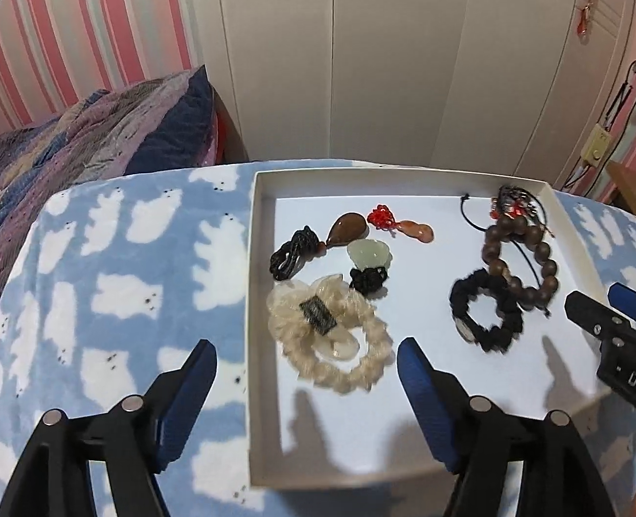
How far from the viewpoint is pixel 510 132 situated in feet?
3.04

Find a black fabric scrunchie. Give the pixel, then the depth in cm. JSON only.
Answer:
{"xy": [486, 312], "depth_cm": 22.2}

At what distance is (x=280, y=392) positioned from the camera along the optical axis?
0.19 meters

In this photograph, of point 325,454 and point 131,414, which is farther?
point 325,454

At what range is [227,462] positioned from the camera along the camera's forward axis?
15.8 centimetres

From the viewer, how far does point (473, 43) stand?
0.68m

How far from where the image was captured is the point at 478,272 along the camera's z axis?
0.712 feet

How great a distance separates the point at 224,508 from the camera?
139mm

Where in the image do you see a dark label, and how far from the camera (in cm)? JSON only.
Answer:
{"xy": [317, 312], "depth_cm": 19.7}

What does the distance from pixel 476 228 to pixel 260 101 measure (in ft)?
2.84

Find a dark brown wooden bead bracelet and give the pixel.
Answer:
[520, 258]

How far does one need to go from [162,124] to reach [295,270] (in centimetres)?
77.8

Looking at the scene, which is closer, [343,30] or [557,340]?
[557,340]

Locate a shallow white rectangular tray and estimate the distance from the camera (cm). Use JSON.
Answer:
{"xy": [262, 327], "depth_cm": 20.6}

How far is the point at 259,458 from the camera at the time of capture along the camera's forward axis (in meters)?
0.15

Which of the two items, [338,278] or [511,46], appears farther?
[511,46]

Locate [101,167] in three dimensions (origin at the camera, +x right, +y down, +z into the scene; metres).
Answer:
(-0.611, -0.266, 0.668)

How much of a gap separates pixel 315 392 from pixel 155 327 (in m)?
0.13

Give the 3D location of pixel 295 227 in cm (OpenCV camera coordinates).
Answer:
(-1.9, -2.7, 26.1)

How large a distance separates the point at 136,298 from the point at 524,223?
14.24 inches

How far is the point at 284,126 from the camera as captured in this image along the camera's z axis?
97.9cm
